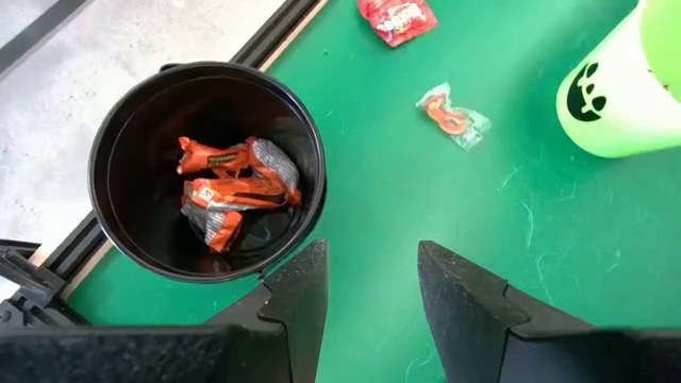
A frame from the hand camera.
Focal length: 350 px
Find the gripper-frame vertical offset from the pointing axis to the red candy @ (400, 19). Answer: up 10.7 cm
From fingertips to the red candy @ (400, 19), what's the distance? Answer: 34.1 cm
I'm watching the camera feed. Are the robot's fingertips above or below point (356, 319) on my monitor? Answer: above
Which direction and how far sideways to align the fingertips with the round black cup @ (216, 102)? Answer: left 11.1 cm
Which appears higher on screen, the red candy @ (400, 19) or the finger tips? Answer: the red candy @ (400, 19)
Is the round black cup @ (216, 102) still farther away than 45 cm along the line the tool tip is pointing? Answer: nope
